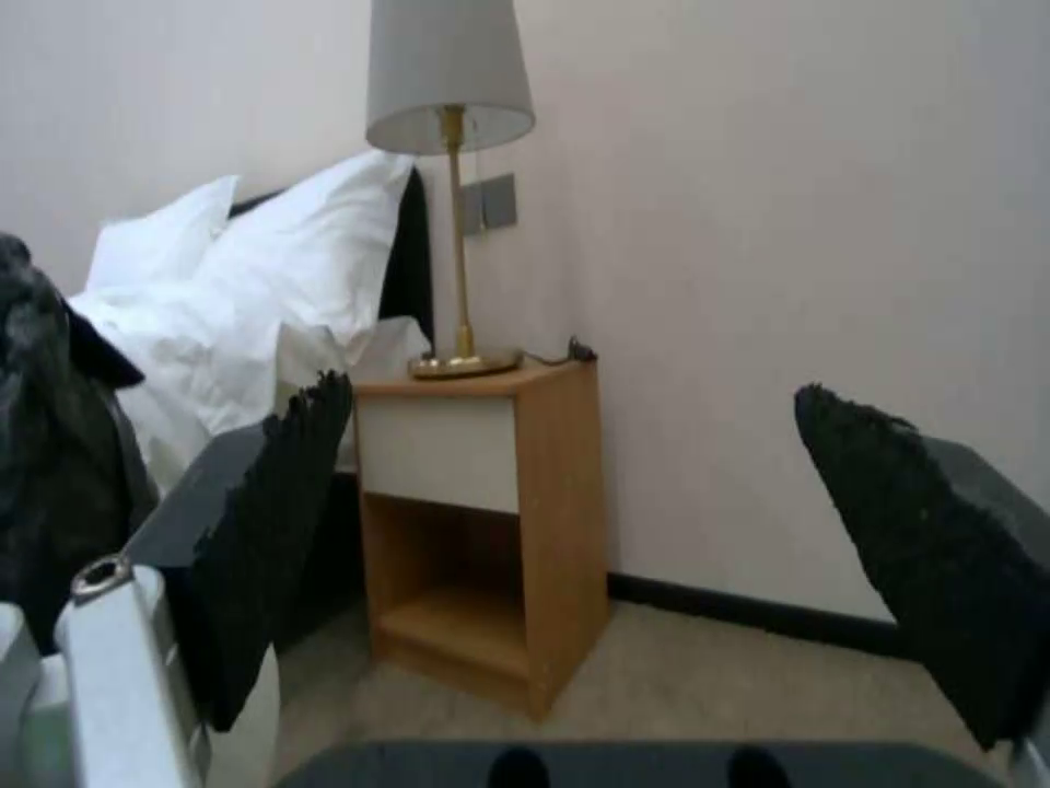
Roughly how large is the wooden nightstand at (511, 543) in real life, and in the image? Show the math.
Real size ≈ 49.8 cm
Edges: (364, 553), (605, 537)
Size in pixels = sqrt((605 - 364)^2 + (553 - 537)^2) = 242 px
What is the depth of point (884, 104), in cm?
89.4
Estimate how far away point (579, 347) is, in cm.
115.1
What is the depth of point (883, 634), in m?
0.978
